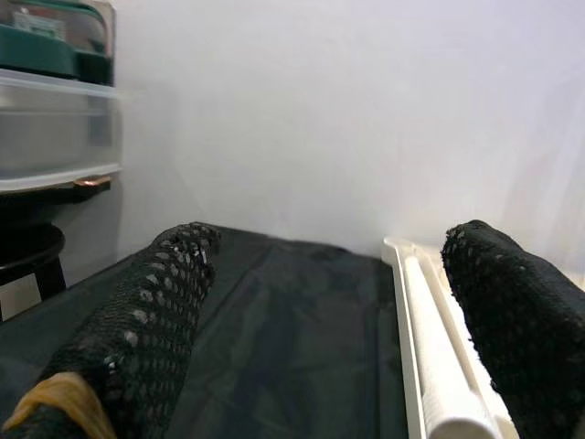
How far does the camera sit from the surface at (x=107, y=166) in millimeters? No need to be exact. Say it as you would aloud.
six hundred forty-five millimetres
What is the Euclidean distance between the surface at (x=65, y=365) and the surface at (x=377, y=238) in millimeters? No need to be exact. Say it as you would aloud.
six hundred forty-two millimetres
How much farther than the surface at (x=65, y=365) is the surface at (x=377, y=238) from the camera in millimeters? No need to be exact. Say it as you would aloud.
six hundred fourteen millimetres
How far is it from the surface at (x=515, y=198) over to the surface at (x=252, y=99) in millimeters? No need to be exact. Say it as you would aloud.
four hundred eighty millimetres
